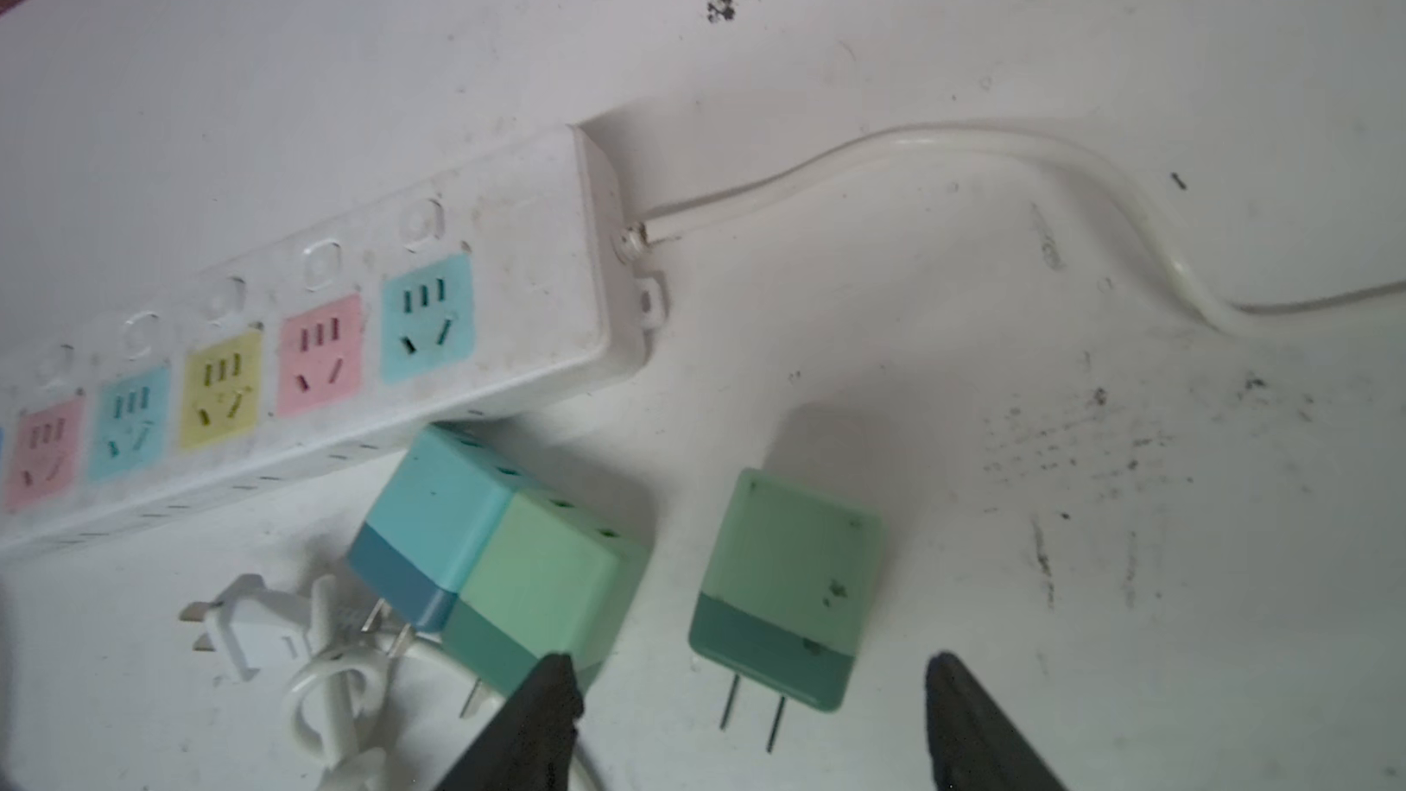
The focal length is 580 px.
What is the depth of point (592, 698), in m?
0.175
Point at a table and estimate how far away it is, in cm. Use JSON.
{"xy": [1179, 558], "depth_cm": 14.7}
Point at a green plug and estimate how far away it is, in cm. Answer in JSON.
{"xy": [782, 594], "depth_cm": 14.5}
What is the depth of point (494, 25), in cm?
25.3
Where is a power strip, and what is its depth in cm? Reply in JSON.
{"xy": [541, 234], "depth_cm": 18.2}
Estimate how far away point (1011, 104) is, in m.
0.186
